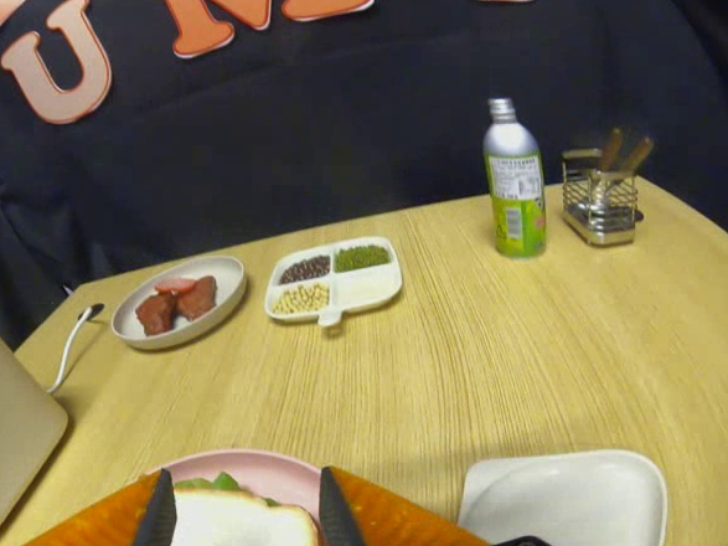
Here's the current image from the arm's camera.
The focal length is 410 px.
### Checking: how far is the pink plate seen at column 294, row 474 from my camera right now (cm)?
about 22.4 centimeters

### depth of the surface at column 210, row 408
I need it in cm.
about 32.7 centimeters

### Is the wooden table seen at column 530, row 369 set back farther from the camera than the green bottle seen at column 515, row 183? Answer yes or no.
no

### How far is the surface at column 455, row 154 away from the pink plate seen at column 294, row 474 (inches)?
about 24.0 inches

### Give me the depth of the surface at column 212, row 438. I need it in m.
about 0.294 meters

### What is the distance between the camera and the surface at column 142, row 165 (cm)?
about 73.5 centimeters

